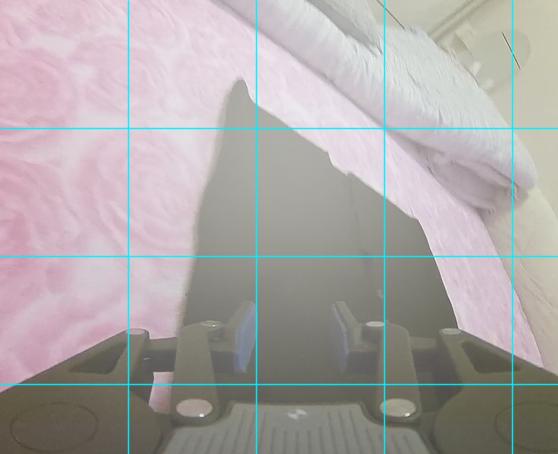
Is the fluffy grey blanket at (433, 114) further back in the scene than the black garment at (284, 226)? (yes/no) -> Yes
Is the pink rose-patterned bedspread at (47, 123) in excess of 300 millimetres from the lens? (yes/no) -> No
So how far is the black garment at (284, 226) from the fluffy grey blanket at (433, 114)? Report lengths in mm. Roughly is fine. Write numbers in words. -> Seven hundred seven millimetres
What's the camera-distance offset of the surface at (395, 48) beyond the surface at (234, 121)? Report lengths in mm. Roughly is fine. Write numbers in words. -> Seven hundred four millimetres
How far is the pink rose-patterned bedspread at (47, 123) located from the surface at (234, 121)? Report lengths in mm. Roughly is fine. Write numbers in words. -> Two hundred ten millimetres
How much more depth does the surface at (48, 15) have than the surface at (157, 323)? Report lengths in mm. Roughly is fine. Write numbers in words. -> Sixty-four millimetres
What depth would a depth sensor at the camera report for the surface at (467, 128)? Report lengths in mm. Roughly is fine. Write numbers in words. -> Eight hundred sixty-one millimetres
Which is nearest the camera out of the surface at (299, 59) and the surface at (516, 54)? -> The surface at (299, 59)
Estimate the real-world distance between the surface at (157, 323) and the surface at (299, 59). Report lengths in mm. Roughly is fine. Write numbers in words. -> Six hundred sixty-five millimetres
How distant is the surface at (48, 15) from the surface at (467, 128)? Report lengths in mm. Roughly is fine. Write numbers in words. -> One thousand millimetres
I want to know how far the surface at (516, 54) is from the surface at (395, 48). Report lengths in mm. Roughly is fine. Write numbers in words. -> One thousand one hundred forty-four millimetres
